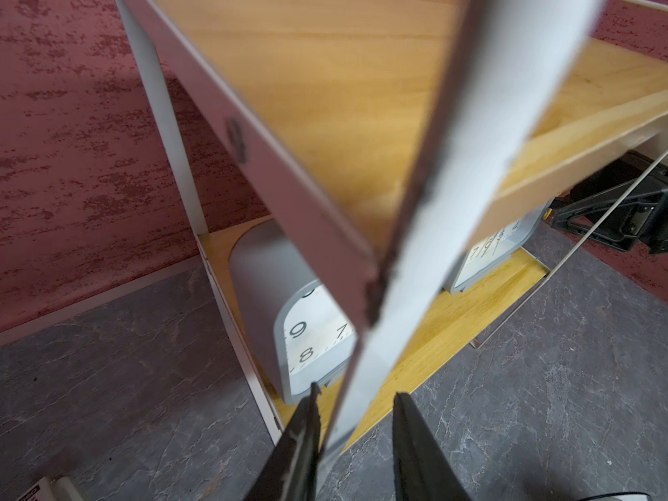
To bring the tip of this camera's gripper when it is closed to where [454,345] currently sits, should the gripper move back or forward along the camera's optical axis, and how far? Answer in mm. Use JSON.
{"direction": "forward", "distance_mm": 129}

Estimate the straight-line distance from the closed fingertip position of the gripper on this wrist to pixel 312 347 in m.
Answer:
0.062

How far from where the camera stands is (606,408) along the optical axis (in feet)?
1.165

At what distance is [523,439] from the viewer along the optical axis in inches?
12.72

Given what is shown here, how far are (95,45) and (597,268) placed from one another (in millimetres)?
827

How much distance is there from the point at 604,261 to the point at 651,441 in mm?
409

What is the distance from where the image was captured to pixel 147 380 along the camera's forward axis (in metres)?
0.332

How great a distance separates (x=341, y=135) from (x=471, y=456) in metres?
0.378

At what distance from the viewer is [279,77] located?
7.5 cm

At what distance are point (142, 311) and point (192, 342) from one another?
0.266ft

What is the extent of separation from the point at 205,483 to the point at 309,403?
0.895 feet

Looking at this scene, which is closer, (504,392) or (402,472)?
(402,472)

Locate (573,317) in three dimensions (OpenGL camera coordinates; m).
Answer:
(0.411, -0.108, -0.448)

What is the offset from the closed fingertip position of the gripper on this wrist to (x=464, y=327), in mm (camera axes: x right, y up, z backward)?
(106, -12, -139)

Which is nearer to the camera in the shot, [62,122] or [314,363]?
[314,363]

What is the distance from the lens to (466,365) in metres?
0.377

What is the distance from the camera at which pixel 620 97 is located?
4.80 inches

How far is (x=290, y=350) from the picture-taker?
0.146 meters

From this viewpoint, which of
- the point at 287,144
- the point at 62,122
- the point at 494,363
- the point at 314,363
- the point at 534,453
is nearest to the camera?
the point at 287,144

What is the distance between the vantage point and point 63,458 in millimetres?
283

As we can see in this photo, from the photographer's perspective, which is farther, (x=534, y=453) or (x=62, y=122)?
(x=534, y=453)

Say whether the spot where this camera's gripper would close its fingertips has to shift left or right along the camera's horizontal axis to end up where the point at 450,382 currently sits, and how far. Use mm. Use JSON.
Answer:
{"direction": "right", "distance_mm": 147}

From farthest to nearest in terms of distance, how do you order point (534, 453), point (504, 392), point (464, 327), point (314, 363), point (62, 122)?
point (504, 392), point (534, 453), point (62, 122), point (464, 327), point (314, 363)

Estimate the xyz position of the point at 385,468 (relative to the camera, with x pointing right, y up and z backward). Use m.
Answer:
(0.055, -0.215, -0.295)

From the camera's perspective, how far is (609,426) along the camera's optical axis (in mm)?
341

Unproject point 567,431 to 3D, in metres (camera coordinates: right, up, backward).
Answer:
(0.296, -0.214, -0.333)

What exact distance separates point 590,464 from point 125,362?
555 millimetres
